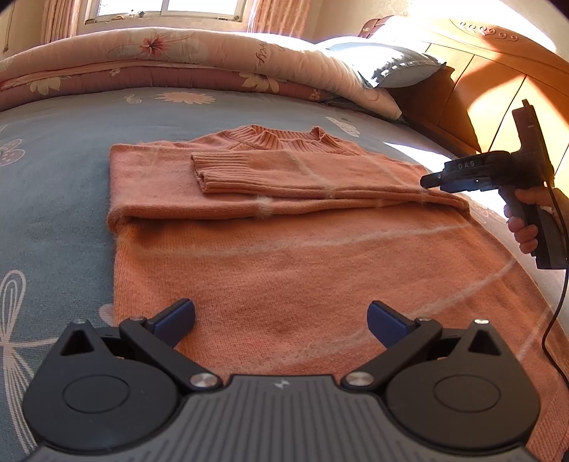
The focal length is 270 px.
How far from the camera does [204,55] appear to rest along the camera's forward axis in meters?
0.613

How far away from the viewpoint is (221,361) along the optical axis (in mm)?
125

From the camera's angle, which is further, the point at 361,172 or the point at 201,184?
the point at 361,172

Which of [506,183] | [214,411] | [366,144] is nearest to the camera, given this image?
[214,411]

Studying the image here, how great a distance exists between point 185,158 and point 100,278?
0.173 metres

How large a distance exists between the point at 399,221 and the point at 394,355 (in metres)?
0.235

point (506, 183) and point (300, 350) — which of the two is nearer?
point (300, 350)

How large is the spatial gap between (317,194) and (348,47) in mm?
1046

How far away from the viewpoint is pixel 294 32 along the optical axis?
171.9 centimetres

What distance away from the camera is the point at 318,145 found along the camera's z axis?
1.314ft

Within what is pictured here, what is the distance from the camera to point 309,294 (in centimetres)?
17.4

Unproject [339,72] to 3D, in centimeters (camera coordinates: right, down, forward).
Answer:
(19.8, -57.4, 76.1)

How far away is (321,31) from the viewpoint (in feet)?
5.834

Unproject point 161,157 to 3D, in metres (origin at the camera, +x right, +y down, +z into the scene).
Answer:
(-0.132, -0.091, 0.261)

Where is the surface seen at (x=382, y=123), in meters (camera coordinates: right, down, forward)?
(0.345, -0.401, 0.806)

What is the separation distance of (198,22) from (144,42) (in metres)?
1.671

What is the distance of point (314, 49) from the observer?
757 mm

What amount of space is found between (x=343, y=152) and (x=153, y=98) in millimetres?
450

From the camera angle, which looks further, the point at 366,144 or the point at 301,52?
the point at 301,52

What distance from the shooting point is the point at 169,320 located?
10.7 cm

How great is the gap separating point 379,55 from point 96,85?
0.992 meters

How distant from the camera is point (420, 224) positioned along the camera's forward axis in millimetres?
284

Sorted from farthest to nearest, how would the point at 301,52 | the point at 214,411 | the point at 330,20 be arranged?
1. the point at 330,20
2. the point at 301,52
3. the point at 214,411
